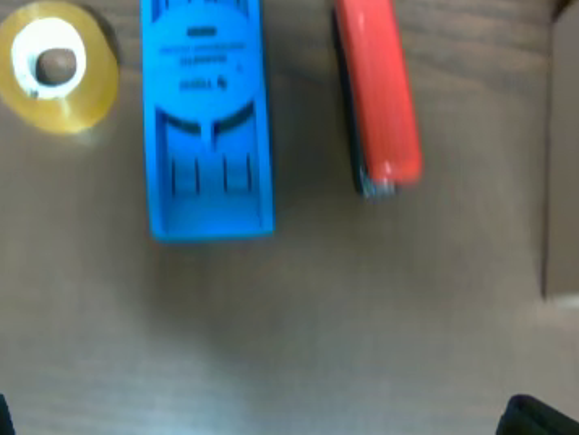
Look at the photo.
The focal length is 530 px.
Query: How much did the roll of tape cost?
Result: Can't tell from the photo
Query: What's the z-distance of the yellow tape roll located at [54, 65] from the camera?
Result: Approx. 24.3 centimeters
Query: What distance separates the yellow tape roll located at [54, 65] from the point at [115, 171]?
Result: Approx. 6.0 centimeters
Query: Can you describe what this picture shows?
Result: A roll of yellowish tape, a blue plastic object and a red stapler-like object lie on a brownish-grey wood-grain surface, with part of a box-like object at the right edge and dark gripper tips at the bottom.
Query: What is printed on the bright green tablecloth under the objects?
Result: There's no green tablecloth; it's a bare brownish-grey surface
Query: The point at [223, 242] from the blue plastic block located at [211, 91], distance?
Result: Approx. 6.4 centimeters
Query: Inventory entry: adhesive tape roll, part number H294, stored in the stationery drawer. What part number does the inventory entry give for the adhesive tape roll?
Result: H294
